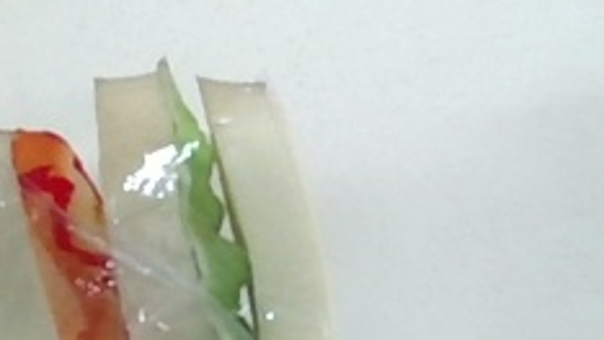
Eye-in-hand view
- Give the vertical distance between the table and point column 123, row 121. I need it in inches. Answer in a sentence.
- Measured up from the table, point column 123, row 121 is at 5.1 inches.
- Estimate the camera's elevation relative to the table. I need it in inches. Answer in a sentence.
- The lens's height over the table is 12.2 inches.
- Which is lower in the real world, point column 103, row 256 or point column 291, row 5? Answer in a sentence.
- The one that's lower is point column 291, row 5.
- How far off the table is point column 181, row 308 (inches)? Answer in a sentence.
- Point column 181, row 308 is 6.4 inches above the table.
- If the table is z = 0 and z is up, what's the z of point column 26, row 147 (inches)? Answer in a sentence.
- Point column 26, row 147 is 5.5 inches above the table.
